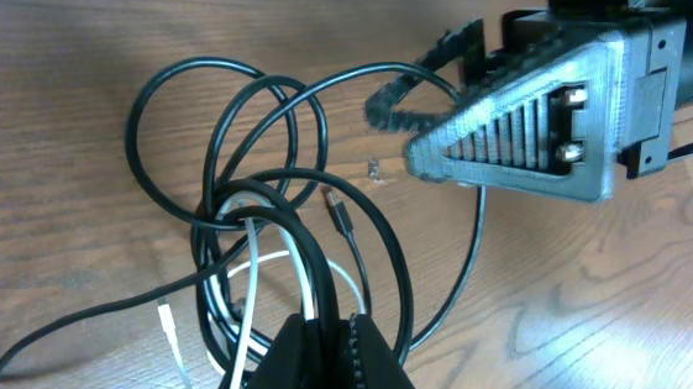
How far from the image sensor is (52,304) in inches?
9.61

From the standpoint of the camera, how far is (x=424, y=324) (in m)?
0.384

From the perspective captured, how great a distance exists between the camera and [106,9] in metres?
0.296

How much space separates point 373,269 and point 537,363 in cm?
23.7

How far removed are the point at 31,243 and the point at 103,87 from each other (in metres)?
0.119

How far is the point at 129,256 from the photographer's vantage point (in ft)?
0.888

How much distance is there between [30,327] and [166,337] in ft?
0.261

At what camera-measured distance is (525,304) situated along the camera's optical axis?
460 millimetres

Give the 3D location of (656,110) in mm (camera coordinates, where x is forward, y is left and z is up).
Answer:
(155, -117, 32)

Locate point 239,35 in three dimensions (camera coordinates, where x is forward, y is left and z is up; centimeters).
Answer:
(34.8, 9.4, 14.0)

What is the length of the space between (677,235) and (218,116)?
2.455ft

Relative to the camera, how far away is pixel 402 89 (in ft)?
0.727

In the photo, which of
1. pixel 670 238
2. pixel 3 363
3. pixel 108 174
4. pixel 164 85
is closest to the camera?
pixel 3 363

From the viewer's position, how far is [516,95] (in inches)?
5.75

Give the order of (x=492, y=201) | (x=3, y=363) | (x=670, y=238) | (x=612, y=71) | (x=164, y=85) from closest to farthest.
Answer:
1. (x=612, y=71)
2. (x=3, y=363)
3. (x=164, y=85)
4. (x=492, y=201)
5. (x=670, y=238)

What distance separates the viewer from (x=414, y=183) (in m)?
0.414

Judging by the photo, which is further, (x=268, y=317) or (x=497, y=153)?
(x=268, y=317)

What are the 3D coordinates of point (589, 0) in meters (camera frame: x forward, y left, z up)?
(0.184, -0.110, 0.088)

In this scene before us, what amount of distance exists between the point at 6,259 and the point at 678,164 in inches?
37.25

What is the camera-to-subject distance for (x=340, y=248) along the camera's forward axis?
1.168 feet

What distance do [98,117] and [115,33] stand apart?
0.069 meters

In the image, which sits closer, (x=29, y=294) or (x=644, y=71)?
(x=644, y=71)

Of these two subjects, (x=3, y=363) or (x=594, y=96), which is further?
(x=3, y=363)
